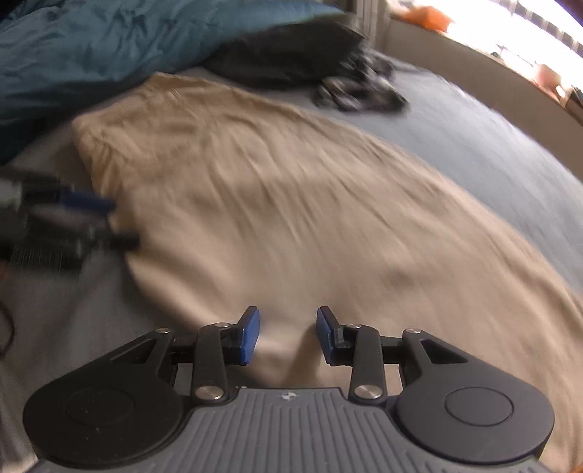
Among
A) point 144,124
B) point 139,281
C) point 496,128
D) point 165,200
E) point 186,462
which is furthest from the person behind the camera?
point 496,128

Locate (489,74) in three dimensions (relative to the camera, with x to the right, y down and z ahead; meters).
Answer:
(0.953, -0.835, 0.829)

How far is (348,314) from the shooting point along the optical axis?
0.539 ft

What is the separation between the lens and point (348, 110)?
1.168 feet

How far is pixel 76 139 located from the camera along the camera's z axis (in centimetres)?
25.9

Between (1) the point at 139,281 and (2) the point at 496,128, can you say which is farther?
(2) the point at 496,128

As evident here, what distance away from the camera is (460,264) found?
0.18 meters

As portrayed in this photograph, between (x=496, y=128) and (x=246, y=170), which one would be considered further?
(x=496, y=128)

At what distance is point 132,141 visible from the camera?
26.5cm

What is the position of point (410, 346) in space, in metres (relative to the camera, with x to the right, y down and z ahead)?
(0.039, 0.031, 0.079)

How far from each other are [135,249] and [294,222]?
123mm

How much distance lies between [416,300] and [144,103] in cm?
38.5

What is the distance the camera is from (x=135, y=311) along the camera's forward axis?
0.536ft

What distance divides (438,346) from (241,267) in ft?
0.43

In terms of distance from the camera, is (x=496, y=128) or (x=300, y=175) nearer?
(x=300, y=175)

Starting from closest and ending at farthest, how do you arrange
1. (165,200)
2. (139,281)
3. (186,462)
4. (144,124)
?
(186,462) → (139,281) → (165,200) → (144,124)

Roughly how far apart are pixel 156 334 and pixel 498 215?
0.33 metres

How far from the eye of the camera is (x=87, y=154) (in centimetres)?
24.2

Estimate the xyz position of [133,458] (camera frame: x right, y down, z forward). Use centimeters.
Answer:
(-2.9, 3.9, 3.3)

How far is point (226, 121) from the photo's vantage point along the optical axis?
29.5 cm

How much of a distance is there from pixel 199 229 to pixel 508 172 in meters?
0.43

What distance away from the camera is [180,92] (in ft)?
1.04

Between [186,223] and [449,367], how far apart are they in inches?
7.31
